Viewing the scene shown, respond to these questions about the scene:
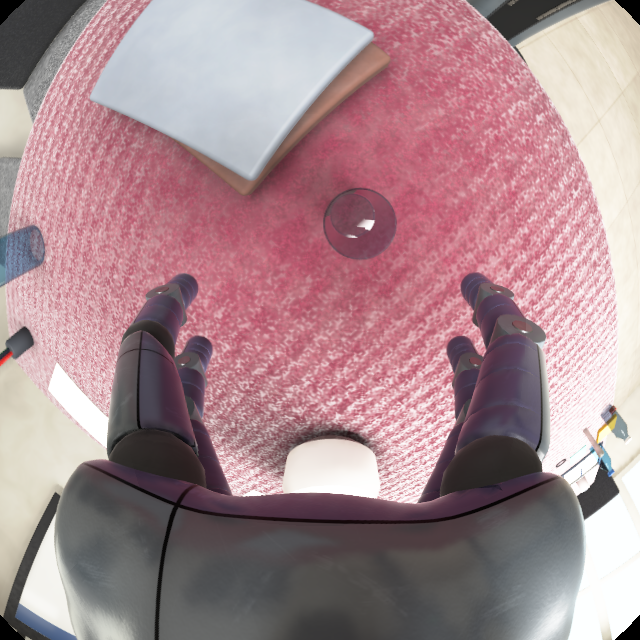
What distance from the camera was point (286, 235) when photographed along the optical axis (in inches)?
13.05

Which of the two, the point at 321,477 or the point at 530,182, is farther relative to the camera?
the point at 321,477

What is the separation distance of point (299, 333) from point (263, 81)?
0.348 m

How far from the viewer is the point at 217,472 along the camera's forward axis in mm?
82

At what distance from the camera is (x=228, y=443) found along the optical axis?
1.827 feet

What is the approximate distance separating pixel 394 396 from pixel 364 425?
0.317 ft

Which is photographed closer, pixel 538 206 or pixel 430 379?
pixel 538 206

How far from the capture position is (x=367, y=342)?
0.405 m

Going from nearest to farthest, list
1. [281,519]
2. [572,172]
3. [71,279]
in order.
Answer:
[281,519] < [572,172] < [71,279]

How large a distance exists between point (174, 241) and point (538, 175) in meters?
0.565

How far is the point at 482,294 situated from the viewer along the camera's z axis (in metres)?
0.109

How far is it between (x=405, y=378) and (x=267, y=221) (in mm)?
340

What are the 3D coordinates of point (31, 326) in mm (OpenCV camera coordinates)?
(-850, 19, 433)

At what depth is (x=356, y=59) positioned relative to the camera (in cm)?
19.3

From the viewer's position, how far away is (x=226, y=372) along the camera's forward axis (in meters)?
0.447

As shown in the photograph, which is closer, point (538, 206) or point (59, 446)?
point (538, 206)

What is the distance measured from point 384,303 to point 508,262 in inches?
8.50

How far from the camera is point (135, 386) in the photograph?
0.052m

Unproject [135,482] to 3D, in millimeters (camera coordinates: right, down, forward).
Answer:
(-29, 25, 28)

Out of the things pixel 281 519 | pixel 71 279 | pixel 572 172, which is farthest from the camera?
pixel 71 279

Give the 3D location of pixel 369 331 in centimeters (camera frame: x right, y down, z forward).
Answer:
(7.6, 1.8, 39.6)

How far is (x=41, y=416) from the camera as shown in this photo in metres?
1.439

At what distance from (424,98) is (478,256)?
23.6cm
